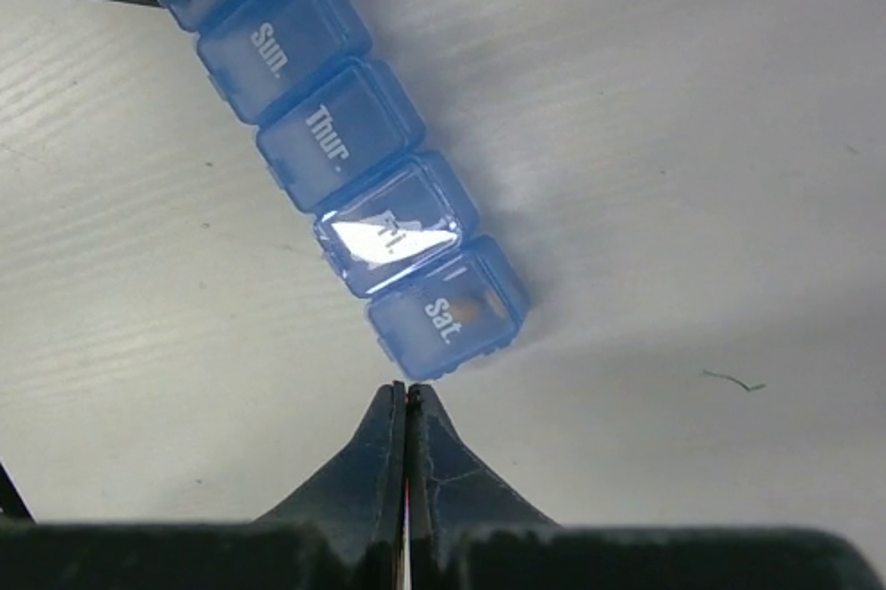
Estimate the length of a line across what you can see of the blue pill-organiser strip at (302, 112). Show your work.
True span ≈ 4.1 cm
Edge pixels: (257, 142), (382, 62)
Span in the image = √((382 - 257)² + (142 - 62)²) = 148 px
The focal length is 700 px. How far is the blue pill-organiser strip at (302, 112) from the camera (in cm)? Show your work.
Distance from the camera = focal length · true span / span in the image = 700 · 4.1 / 148 = 19.4 cm
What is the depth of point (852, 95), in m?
0.165
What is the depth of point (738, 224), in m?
0.184
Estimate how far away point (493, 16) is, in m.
0.184
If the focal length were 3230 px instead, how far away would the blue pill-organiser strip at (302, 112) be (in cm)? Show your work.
Distance from the camera = focal length · true span / span in the image = 3230 · 4.1 / 148 = 89.5 cm
